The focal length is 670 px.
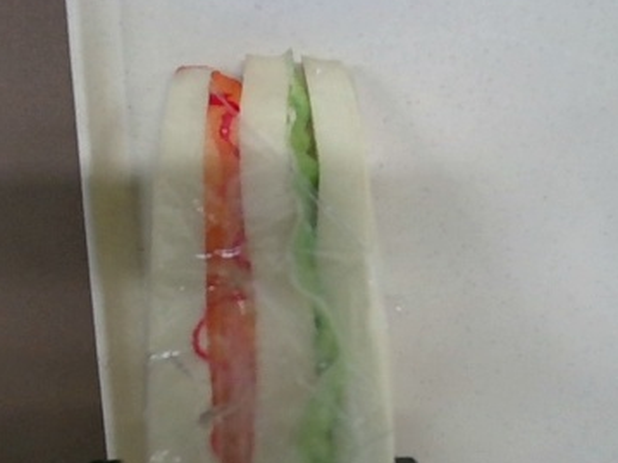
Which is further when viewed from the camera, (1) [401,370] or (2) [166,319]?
(1) [401,370]

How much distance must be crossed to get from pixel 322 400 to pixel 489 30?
0.111 m

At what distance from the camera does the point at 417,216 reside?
192 mm

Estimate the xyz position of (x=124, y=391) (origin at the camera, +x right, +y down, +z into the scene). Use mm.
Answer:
(-56, 49, 205)

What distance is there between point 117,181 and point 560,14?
0.432 feet

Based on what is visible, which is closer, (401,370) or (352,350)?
(352,350)

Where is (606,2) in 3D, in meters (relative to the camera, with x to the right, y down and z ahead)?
(0.080, -0.062, 0.178)

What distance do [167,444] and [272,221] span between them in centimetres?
5.1

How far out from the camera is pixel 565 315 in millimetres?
194

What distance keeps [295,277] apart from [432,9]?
8.8 centimetres

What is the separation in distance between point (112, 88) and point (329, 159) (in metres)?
0.073

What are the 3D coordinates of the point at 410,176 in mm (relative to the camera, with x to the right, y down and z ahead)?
(29, -15, 190)

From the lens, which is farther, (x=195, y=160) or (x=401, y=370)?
(x=401, y=370)

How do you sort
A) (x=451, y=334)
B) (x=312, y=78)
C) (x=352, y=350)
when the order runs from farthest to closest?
(x=451, y=334) > (x=312, y=78) > (x=352, y=350)

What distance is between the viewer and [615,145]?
184 millimetres

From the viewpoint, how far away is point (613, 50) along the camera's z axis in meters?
0.180

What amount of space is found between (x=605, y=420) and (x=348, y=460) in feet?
0.351

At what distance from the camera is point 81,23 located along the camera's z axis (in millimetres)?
188

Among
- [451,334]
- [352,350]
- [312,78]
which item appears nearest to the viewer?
[352,350]

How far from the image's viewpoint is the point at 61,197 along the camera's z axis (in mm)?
201

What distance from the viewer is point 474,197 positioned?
0.622 ft

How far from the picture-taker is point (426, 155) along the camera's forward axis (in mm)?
189

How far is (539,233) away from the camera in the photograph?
19.0 centimetres
